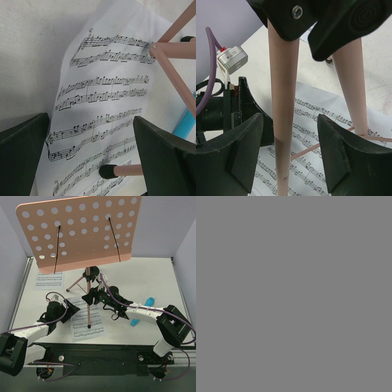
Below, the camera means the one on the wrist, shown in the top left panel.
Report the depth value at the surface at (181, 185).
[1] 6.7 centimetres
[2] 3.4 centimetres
[1]
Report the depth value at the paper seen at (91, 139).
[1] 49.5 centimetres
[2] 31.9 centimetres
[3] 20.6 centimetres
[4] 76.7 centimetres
[3]
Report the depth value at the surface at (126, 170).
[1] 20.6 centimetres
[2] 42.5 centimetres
[1]
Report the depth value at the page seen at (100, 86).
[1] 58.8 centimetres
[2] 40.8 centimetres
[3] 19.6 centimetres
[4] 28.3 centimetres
[3]
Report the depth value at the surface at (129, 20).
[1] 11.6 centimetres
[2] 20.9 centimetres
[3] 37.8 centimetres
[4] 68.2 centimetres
[2]
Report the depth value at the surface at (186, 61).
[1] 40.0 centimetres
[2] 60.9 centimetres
[1]
